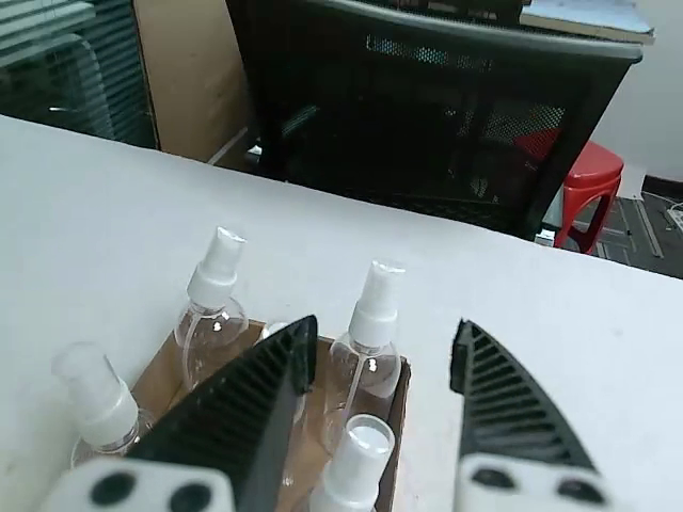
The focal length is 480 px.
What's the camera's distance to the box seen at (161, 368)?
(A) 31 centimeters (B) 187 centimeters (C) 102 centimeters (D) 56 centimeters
A
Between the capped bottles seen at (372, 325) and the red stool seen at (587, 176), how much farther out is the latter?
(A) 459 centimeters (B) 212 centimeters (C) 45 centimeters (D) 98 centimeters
D
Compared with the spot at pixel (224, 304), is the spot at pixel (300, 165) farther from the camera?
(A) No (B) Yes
B
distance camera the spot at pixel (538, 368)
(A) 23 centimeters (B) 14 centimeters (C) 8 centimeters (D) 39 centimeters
D
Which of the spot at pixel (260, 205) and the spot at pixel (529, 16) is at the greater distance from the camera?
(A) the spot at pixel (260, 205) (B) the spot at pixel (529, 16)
B
